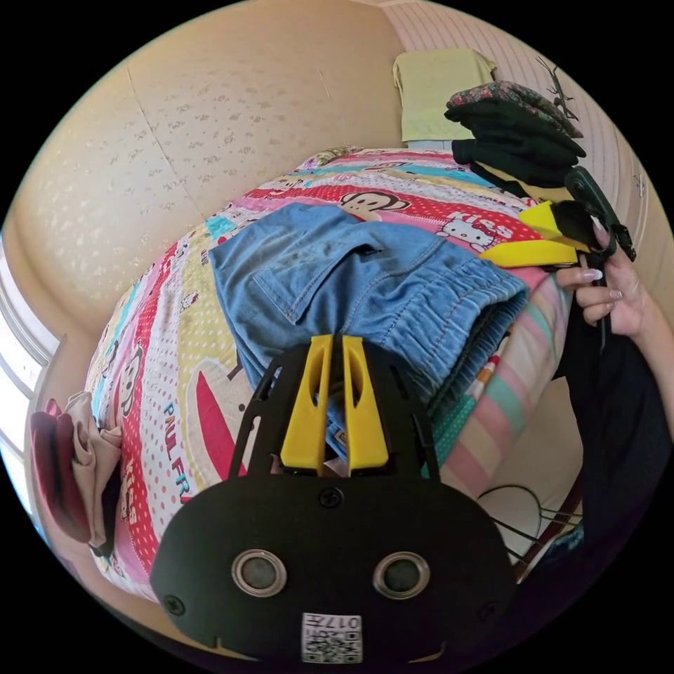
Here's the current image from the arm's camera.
The depth of the spot at pixel (312, 170) is 116.1 cm.
When the spot at pixel (206, 393) and the spot at pixel (413, 182) are compared by camera distance, the farther is the spot at pixel (413, 182).
The spot at pixel (206, 393) and the spot at pixel (227, 401) sit about 4.3 cm from each other.
